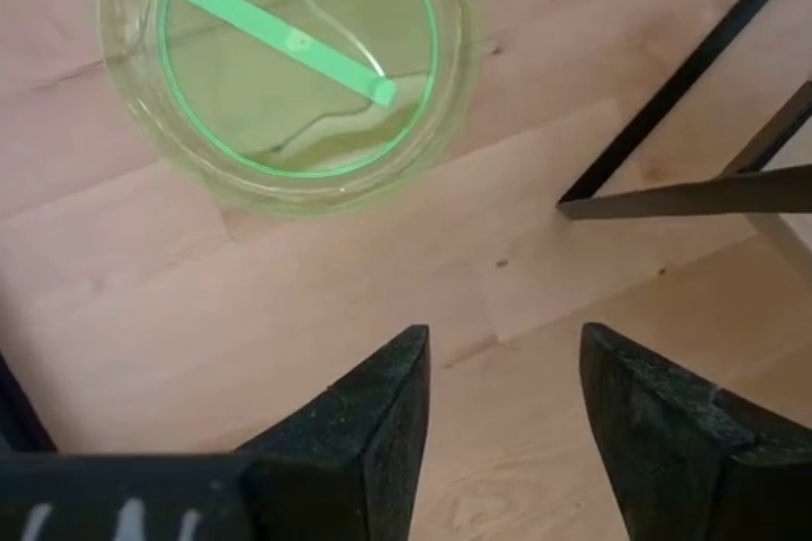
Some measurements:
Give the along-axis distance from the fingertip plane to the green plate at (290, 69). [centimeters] Looks like 15.0 cm.
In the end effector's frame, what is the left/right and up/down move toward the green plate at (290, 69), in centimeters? Go 9.0 cm to the left and 5.9 cm up.
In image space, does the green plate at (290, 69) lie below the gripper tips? No.
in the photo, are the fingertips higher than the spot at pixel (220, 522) Yes.
